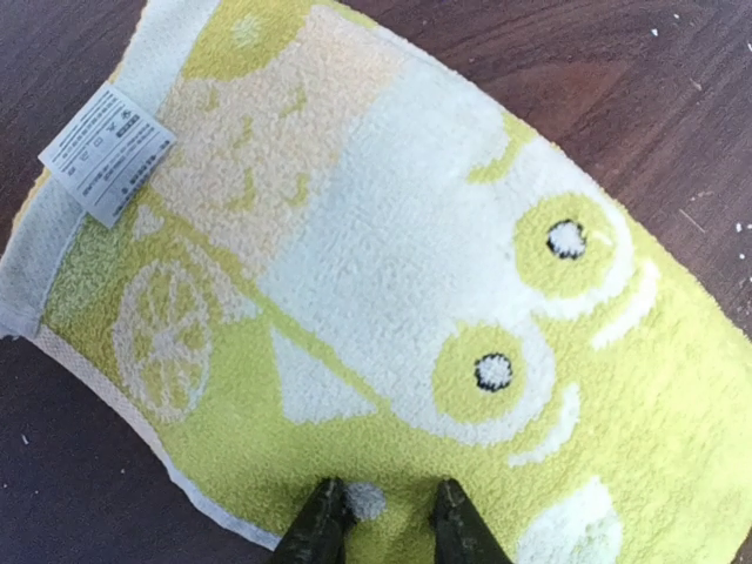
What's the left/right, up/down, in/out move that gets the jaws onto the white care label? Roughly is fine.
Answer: Left: 3 inches, then up: 3 inches, then forward: 1 inch.
